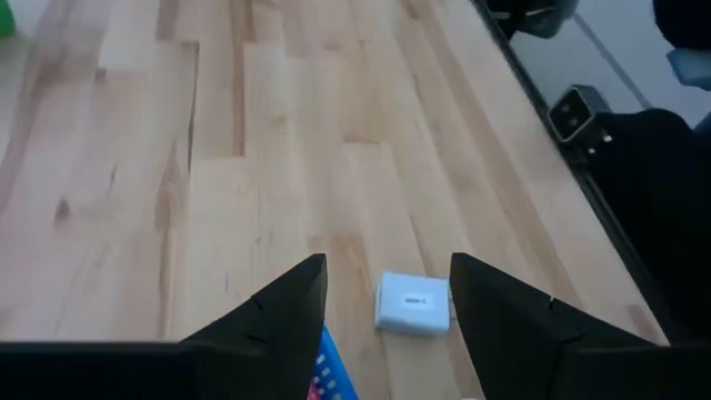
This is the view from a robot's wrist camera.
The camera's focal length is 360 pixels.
**Question:** Work out how far the point at (154, 105) is from the camera's viewpoint. (Unit: cm) No need to be exact.
**Answer:** 32 centimetres.

**Question:** Camera-to-point at (100, 320) range, in cm? No need to be exact.
**Answer:** 22 centimetres.

**Question:** Which would the camera see as farther away: the point at (311, 329) or the point at (611, 146)?
**Answer:** The point at (611, 146).

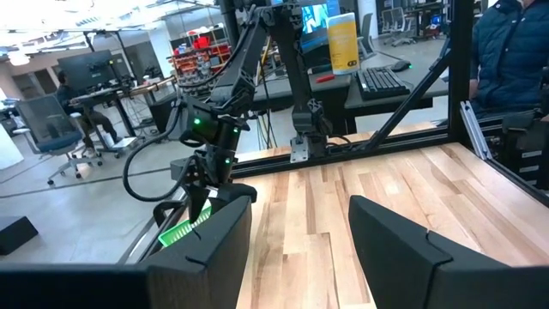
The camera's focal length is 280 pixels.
**Question:** Work out how far the point at (81, 262) is from the camera's viewpoint. (Unit: cm) No need to be exact.
**Answer:** 213 centimetres.

**Question:** Camera-to-point at (32, 82) range, in cm? No need to be exact.
**Answer:** 452 centimetres.

**Question:** Which would the camera see as farther away: the point at (108, 173) or the point at (113, 137)?
**Answer:** The point at (113, 137).

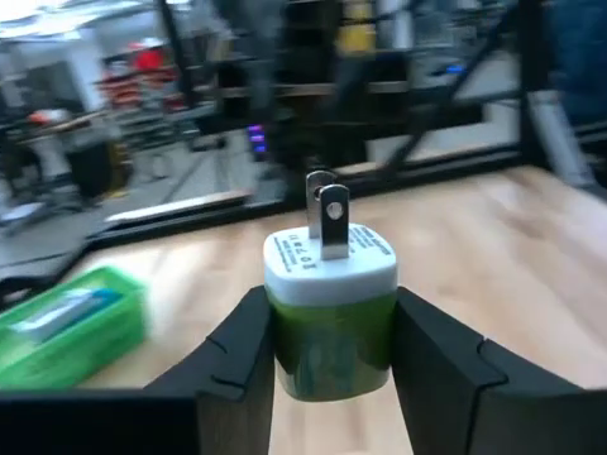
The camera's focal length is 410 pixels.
**Question:** Work out how far the point at (508, 293) is from the camera's viewpoint. (Unit: cm) No need to be exact.
**Answer:** 37 centimetres.

**Question:** Camera-to-point at (1, 230) range, in cm? No need to be exact.
**Answer:** 404 centimetres.

**Question:** Which would the camera see as farther away: the point at (554, 178) or the point at (175, 158)?
**Answer:** The point at (175, 158).

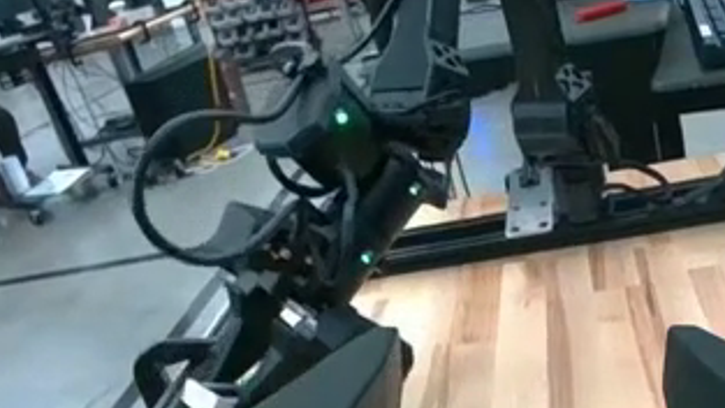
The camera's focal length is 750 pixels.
**Question:** Work out how far the point at (142, 242) is from the camera's viewpoint. (Unit: cm) No need to be exact.
**Answer:** 385 centimetres.

**Question:** Camera-to-point at (466, 33) range, in cm? No need to be exact.
**Answer:** 113 centimetres.

**Question:** Which would the camera see as farther away: the point at (123, 54) or the point at (225, 228)?
**Answer:** The point at (123, 54).

